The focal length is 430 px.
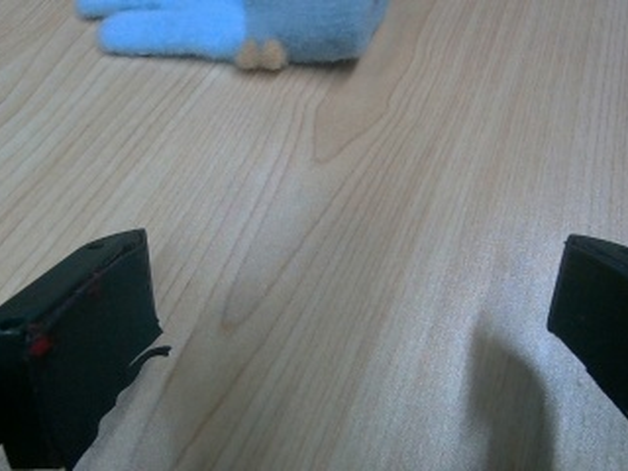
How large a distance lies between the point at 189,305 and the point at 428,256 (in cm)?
6.5

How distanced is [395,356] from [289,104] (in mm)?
91

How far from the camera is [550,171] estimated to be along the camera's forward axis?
13.1 centimetres

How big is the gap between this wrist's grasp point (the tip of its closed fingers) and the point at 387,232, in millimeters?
15

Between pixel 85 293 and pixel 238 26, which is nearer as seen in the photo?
pixel 85 293

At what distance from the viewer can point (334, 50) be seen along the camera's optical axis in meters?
0.147

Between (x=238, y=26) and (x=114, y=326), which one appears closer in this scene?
(x=114, y=326)

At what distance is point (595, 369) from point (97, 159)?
14.3 cm

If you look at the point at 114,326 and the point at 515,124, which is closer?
the point at 114,326

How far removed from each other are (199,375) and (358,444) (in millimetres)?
39

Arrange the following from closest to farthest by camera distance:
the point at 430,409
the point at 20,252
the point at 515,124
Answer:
the point at 430,409
the point at 20,252
the point at 515,124

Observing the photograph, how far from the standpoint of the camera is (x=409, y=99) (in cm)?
14.8

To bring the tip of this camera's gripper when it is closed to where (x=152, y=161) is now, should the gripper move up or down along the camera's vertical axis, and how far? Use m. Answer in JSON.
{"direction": "up", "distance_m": 0.030}

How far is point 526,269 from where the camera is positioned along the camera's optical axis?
11.3 cm

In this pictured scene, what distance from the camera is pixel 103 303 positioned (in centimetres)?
6.7

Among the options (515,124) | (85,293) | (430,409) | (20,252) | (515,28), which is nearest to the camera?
(85,293)

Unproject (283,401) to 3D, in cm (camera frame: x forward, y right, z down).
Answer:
(9.6, -0.7, 3.8)

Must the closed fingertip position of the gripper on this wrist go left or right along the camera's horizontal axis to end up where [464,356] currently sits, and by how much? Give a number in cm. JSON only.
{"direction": "right", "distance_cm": 2.6}

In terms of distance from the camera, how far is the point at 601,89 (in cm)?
15.0

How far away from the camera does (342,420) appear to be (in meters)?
0.094

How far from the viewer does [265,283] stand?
0.112 m

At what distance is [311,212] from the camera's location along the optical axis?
0.404ft

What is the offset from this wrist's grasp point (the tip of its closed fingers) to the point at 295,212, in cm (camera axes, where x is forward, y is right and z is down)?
(1.1, -1.5, -1.3)

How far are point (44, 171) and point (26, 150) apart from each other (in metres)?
0.013

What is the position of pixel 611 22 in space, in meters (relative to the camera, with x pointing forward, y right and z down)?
(0.171, 0.120, -0.086)

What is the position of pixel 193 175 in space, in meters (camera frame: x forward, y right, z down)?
(0.131, -0.037, -0.019)
